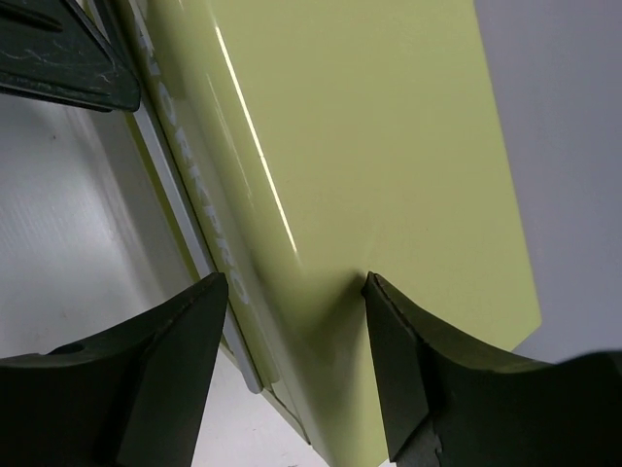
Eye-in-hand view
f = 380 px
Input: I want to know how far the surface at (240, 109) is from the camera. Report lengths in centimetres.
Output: Approx. 12.7 cm
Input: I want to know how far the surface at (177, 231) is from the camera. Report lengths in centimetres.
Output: Approx. 29.5 cm
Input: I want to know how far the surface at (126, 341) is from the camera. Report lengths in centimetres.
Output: Approx. 8.0 cm
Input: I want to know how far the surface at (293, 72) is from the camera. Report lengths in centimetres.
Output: Approx. 13.4 cm
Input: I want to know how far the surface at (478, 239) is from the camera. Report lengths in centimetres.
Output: Approx. 18.2 cm
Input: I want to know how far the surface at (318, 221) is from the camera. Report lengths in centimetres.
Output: Approx. 14.1 cm
